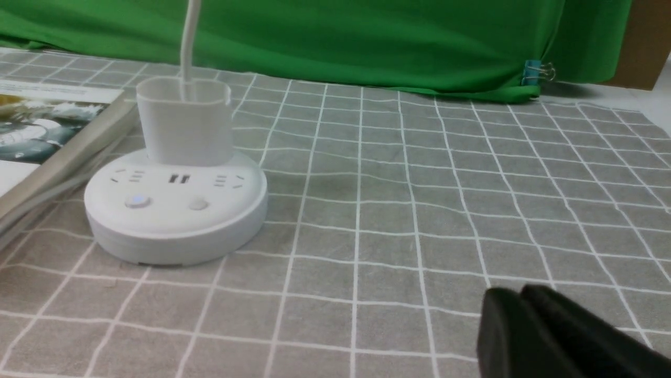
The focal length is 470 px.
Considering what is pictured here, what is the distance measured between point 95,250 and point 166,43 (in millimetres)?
397

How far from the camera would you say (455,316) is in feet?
1.055

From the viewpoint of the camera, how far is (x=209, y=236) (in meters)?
0.333

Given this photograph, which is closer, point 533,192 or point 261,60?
point 533,192

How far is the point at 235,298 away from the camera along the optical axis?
0.315 meters

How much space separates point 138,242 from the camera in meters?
0.323

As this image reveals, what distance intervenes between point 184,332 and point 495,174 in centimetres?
33.5

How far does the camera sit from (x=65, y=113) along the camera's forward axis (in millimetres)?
426

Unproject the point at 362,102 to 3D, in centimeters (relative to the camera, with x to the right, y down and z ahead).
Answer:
(3.4, -11.6, 60.1)

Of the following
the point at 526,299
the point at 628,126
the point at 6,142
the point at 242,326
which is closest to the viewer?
the point at 526,299

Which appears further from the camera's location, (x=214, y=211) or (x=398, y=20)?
(x=398, y=20)

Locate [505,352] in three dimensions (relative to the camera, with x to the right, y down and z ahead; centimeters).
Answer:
(3.6, 3.3, 10.0)

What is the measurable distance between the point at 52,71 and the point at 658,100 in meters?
0.839

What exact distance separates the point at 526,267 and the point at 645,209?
0.581ft

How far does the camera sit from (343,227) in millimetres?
387

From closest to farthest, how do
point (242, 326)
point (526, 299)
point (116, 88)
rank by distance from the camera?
point (526, 299), point (242, 326), point (116, 88)

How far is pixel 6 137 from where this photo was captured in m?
0.386

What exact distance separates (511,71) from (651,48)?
237 millimetres

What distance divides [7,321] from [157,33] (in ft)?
1.536

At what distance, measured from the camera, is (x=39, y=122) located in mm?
410

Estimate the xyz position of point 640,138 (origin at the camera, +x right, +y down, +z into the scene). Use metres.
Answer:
(0.379, -0.069, 0.591)

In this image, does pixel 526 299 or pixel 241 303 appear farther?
pixel 241 303

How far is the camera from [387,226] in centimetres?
39.4
